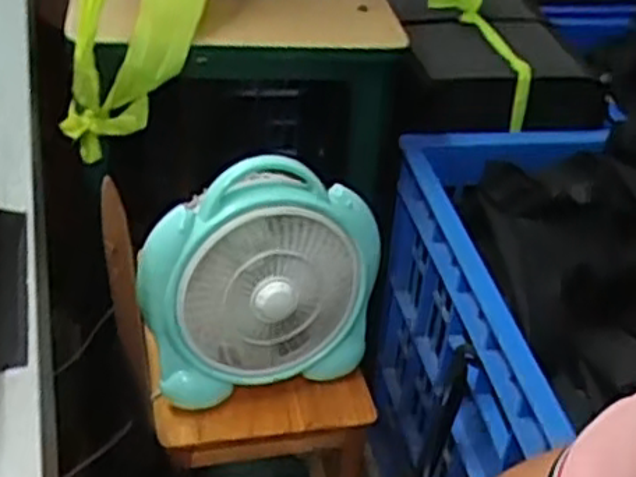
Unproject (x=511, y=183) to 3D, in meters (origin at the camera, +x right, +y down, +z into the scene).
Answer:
(0.205, -0.058, 0.894)

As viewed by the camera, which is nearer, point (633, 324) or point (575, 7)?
point (633, 324)

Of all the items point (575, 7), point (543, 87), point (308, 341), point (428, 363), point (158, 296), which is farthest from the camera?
point (575, 7)

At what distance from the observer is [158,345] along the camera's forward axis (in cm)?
80.9

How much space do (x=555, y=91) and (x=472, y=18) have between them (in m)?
0.151

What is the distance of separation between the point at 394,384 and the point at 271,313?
1.223 ft

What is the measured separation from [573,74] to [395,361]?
444mm

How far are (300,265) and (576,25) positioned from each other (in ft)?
2.968

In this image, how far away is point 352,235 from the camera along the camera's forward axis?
839 mm

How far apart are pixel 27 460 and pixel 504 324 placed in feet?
1.535

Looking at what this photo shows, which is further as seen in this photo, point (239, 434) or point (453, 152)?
point (453, 152)

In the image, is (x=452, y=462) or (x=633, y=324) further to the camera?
(x=452, y=462)

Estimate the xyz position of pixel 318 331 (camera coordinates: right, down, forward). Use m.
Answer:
(0.001, 0.095, 0.867)

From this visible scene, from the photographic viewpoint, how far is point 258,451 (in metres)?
0.859

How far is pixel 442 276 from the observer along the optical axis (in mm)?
891

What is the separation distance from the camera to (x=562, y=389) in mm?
799

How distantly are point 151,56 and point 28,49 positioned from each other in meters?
0.114

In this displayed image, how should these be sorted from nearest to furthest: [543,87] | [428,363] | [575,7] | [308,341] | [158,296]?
1. [158,296]
2. [308,341]
3. [428,363]
4. [543,87]
5. [575,7]

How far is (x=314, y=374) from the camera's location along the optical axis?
891 mm

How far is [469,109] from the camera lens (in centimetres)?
101.7

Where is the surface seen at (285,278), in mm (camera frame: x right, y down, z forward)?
(-31, 38, 804)

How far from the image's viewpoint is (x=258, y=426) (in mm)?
850

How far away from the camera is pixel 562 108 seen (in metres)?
1.164
